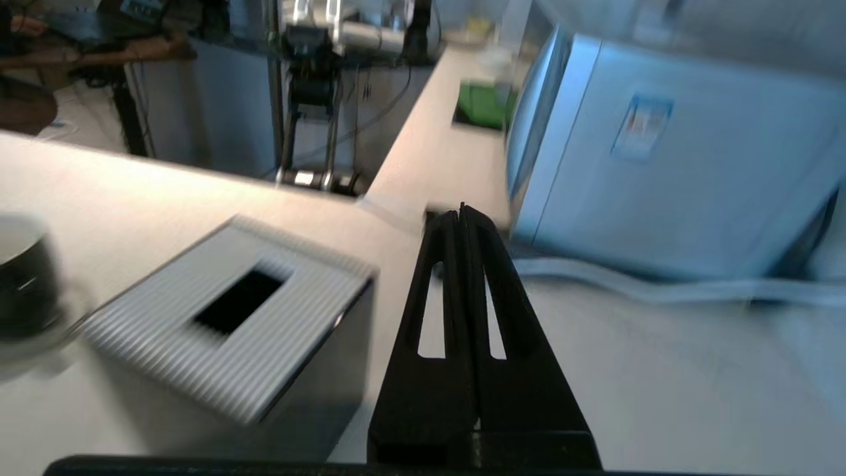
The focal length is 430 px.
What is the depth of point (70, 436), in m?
0.331
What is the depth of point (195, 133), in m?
1.826
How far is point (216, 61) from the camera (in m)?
1.625
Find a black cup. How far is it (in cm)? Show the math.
Position in the image: (28, 270)
Opposite edges: (29, 218), (29, 336)
Size in pixels = 336 - 218 = 118 px
True size: about 10.8 cm
Distance = focal length * true size / size in pixels = 430 * 10.8 / 118 = 39.4 cm
